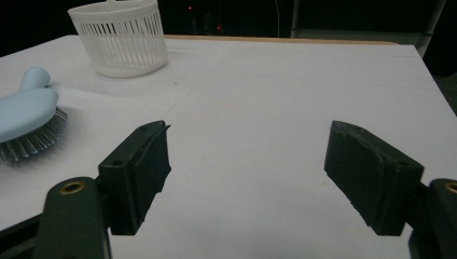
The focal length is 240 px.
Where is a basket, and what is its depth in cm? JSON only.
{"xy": [120, 38], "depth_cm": 31.9}
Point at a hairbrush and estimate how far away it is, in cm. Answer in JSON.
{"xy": [26, 116], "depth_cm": 19.5}
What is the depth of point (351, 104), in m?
0.250
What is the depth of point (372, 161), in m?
0.075
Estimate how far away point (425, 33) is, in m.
1.353
